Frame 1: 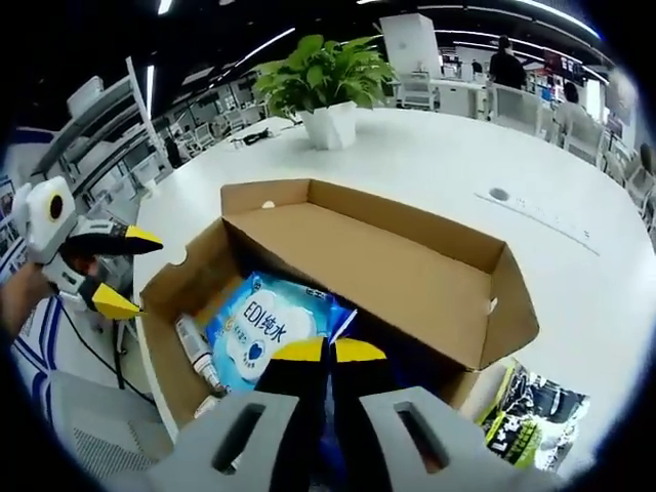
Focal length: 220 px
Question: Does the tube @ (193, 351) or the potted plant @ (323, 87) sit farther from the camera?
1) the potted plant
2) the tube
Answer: 1) the potted plant

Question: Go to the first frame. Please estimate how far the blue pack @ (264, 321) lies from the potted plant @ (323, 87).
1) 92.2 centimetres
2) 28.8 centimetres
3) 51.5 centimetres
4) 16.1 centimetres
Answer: 3) 51.5 centimetres

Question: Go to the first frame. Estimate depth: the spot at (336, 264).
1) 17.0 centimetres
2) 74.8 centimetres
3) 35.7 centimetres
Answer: 1) 17.0 centimetres

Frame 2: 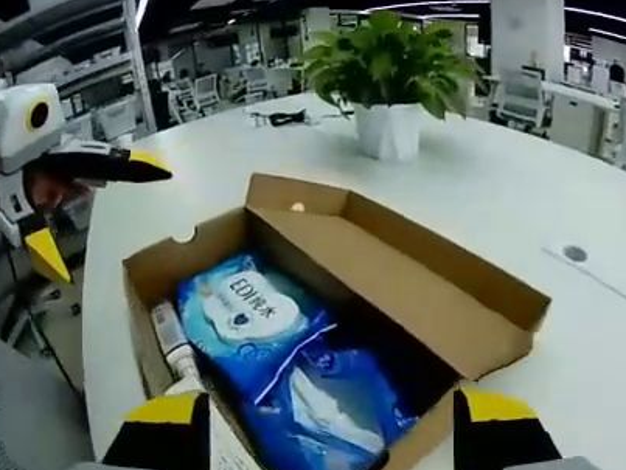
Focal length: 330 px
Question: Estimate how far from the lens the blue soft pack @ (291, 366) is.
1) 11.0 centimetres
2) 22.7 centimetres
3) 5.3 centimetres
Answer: 2) 22.7 centimetres

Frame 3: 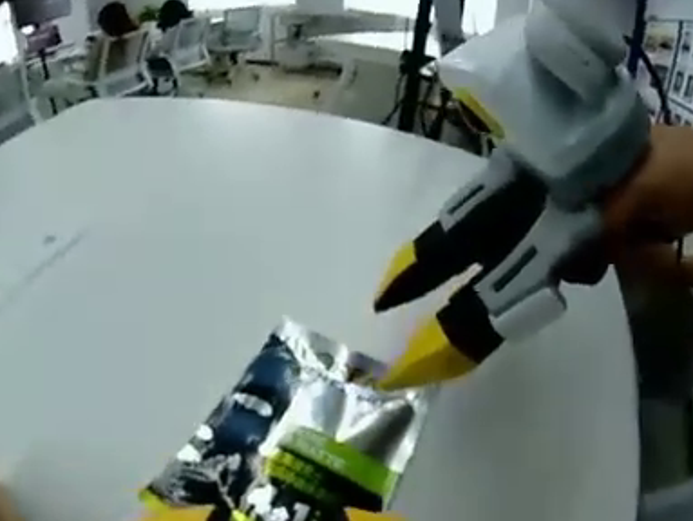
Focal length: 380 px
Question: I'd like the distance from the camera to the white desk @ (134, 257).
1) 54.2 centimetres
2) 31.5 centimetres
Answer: 2) 31.5 centimetres

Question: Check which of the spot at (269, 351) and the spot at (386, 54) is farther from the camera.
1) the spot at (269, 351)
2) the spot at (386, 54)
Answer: 2) the spot at (386, 54)

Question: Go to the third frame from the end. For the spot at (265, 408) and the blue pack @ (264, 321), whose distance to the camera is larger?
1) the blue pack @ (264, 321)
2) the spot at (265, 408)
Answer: 1) the blue pack @ (264, 321)

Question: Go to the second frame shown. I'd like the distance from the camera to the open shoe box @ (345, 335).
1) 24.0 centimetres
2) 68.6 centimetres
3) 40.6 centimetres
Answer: 1) 24.0 centimetres

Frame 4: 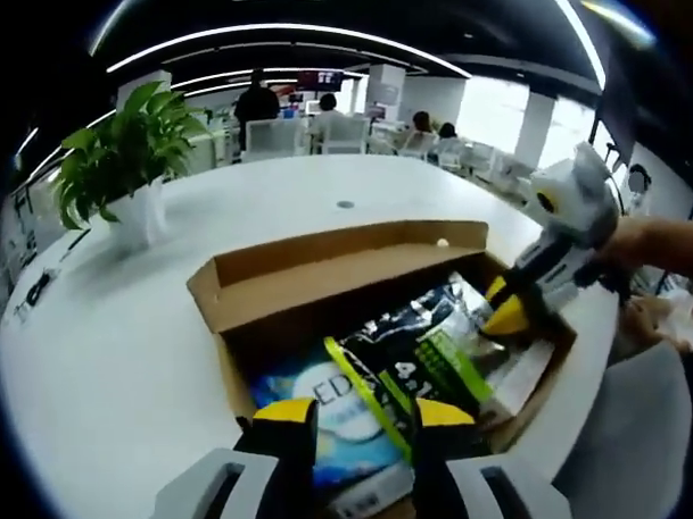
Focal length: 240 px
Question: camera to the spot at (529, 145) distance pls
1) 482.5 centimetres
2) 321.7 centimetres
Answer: 2) 321.7 centimetres

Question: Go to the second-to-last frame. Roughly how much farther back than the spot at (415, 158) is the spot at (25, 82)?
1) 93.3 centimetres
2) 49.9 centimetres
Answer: 1) 93.3 centimetres

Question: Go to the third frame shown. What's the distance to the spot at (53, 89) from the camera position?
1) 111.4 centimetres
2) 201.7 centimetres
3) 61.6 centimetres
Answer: 2) 201.7 centimetres

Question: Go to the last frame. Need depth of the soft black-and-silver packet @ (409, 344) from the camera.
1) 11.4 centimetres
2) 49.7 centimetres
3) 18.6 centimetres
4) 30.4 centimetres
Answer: 3) 18.6 centimetres

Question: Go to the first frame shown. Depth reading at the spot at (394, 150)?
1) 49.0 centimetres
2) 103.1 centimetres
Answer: 1) 49.0 centimetres

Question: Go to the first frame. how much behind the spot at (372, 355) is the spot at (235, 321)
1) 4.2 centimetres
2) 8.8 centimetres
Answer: 2) 8.8 centimetres

